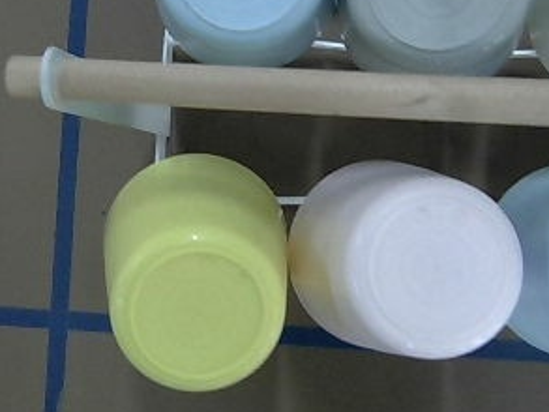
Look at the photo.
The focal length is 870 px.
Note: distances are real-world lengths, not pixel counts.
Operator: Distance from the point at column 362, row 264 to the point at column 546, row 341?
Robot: 7.2cm
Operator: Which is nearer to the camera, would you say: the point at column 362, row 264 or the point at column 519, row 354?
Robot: The point at column 362, row 264
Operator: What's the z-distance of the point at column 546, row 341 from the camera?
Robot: 29.7cm
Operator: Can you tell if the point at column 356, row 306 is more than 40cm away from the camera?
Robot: Nope
